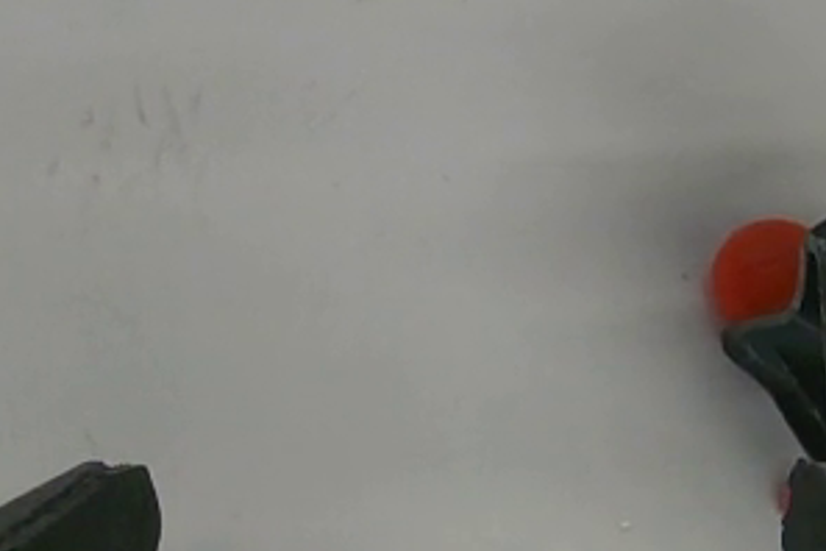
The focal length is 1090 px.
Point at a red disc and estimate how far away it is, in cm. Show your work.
Location: (757, 265)
Edge pixels: (759, 221), (759, 315)
Apparent span = 315 - 221 = 94 px
Physical span ≈ 3.6 cm
Distance = focal length · physical span / apparent span = 1090 · 3.6 / 94 = 41.7 cm
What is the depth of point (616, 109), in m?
0.428
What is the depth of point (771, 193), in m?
0.424
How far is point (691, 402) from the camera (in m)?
0.395
